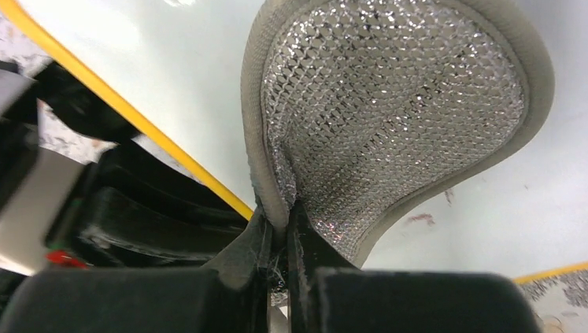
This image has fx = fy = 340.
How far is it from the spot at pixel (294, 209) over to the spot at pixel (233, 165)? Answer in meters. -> 0.030 m
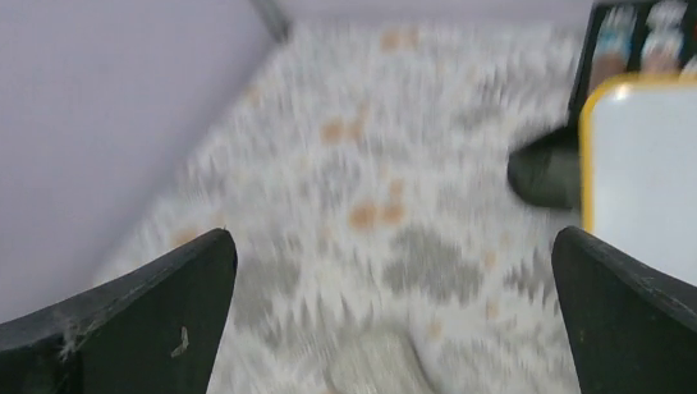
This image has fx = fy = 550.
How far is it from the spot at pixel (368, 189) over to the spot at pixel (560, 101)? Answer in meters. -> 0.267 m
